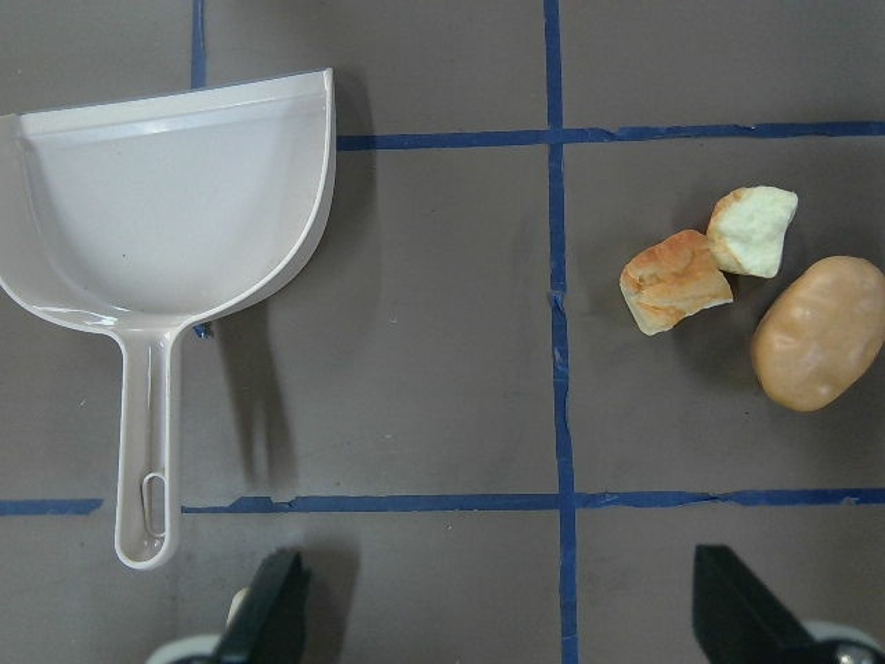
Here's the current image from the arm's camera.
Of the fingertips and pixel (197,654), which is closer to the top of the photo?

the fingertips

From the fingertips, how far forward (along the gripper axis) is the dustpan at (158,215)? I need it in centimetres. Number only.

27.5

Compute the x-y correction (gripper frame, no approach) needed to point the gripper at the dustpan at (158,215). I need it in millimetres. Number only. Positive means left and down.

[204, -109]

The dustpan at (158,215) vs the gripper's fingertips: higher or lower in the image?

higher

